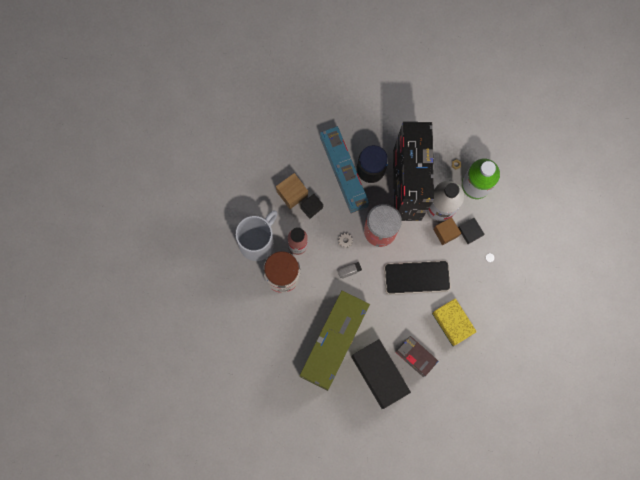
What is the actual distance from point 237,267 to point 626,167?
0.910 metres

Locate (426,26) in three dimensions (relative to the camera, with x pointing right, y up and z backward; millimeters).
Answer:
(248, 498, -2251)

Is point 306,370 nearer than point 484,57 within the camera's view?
Yes

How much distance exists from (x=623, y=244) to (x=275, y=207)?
0.783 metres

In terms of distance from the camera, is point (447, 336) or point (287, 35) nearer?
point (447, 336)

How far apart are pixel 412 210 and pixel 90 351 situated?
0.759 meters

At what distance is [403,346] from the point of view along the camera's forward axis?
81.12 inches

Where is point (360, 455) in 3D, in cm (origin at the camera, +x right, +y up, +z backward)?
(8.6, -46.0, -206.1)

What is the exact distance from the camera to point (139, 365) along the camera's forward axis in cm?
208.8

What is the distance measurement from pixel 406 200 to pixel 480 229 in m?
0.254

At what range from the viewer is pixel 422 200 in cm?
196.7

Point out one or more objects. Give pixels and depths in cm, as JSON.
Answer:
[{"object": "box", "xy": [417, 356], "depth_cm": 205.7}]

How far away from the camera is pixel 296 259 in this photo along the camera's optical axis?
80.99 inches

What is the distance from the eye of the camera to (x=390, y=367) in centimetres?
202.8

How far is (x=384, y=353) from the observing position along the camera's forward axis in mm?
2033

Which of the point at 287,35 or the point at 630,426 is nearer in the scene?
the point at 630,426

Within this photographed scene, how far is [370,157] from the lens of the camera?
2.089 m

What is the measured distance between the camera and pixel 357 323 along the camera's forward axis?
2040mm
